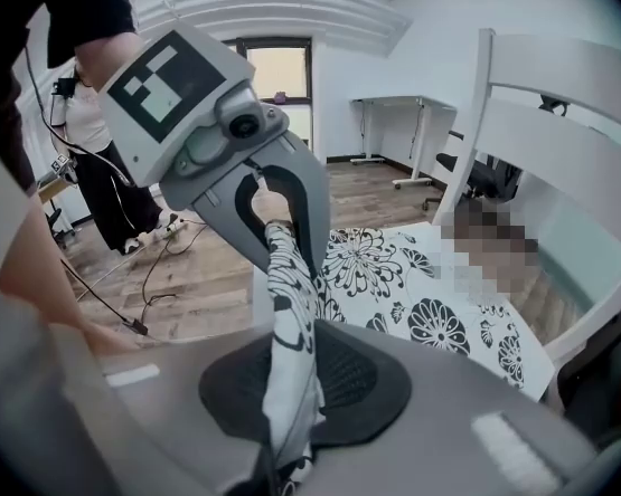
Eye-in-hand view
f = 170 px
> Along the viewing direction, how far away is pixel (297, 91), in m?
1.785 m
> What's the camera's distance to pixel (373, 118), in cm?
192.5 cm
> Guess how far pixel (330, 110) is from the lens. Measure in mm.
1779 mm
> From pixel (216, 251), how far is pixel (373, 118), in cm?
255.9 cm
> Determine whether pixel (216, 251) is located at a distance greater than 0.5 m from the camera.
yes
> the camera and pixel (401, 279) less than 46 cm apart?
yes
